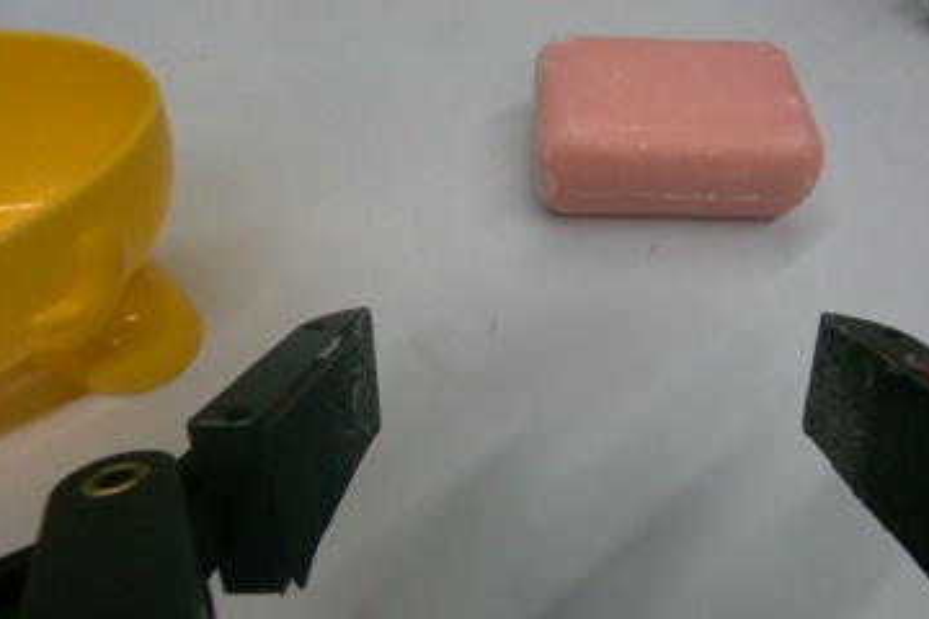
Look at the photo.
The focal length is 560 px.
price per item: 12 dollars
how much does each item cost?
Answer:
each item costs 12 dollars.
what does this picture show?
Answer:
a pink bar that looks like soap and a yellow bowl sit on a white surface, with an open dark gripper in front of them.
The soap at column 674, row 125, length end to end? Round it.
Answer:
It comes to about 7 centimeters.
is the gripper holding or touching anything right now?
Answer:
no, its jaws are open with nothing between them.
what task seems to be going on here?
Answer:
probably reaching to pick something up
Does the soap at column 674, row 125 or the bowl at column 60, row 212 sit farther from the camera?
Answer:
I think the soap.
